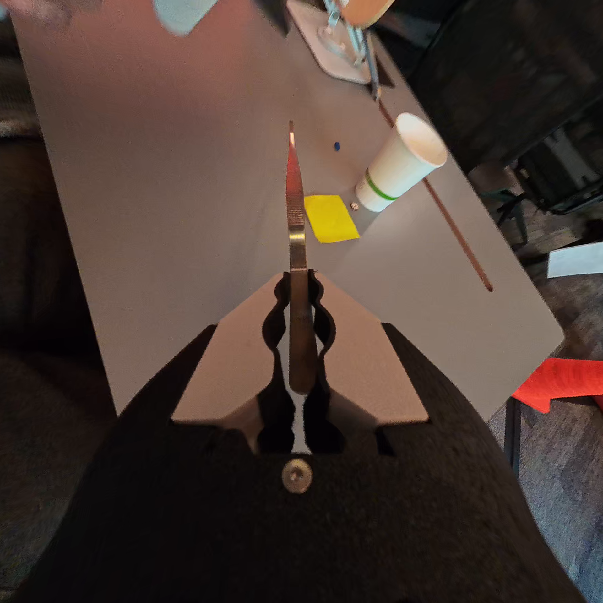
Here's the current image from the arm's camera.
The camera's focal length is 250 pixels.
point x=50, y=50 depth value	28.8 centimeters.
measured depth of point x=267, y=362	7.9 centimeters.
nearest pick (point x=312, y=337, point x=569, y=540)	Point x=312, y=337.
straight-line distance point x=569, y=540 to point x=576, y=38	201.7 centimeters.
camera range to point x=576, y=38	65.0 centimeters.
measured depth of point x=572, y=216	297.5 centimeters.
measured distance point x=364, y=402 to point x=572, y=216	442.4 centimeters.
